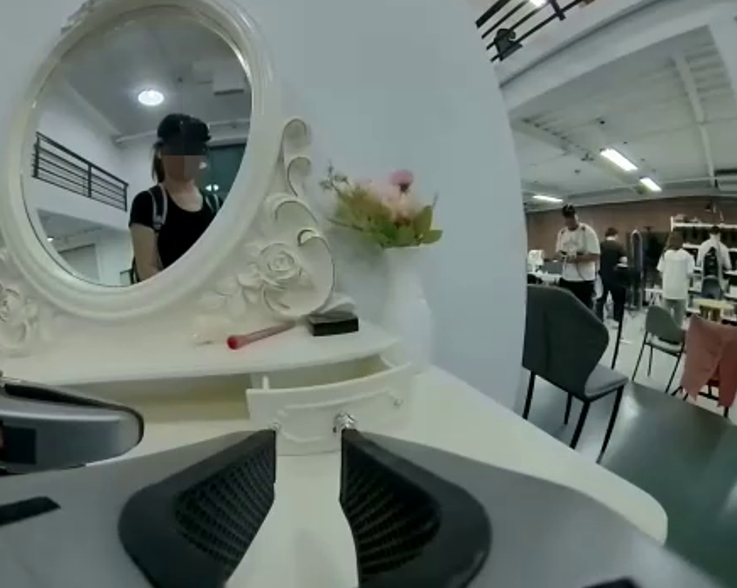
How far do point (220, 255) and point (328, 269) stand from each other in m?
0.160

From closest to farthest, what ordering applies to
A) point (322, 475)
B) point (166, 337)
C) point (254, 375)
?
point (322, 475) < point (254, 375) < point (166, 337)

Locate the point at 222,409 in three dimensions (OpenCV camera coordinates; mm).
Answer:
(-191, 159, 287)

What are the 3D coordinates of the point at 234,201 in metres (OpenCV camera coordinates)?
(-0.182, -0.133, 0.314)

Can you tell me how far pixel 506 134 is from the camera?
61.1 centimetres

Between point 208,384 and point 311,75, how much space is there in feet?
1.780

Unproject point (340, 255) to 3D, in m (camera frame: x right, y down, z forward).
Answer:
(-0.049, -0.069, 0.460)

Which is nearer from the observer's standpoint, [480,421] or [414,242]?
[480,421]

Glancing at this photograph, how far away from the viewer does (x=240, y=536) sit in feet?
0.217

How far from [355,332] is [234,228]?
0.222 meters

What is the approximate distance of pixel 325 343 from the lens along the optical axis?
29.9cm

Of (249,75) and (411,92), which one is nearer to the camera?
(249,75)

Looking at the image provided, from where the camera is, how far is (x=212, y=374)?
0.739 ft

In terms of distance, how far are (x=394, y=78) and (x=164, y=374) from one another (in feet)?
2.107

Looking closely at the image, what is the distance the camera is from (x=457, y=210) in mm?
537

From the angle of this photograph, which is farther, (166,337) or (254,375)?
(166,337)

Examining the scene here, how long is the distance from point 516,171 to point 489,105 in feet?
0.594

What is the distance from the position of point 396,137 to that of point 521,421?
1.602 ft

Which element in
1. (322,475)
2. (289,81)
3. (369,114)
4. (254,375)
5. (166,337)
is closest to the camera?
(322,475)

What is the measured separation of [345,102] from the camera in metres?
0.404

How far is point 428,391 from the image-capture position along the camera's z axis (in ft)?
1.163

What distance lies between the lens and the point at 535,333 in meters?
1.035

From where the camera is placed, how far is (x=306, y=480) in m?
0.189
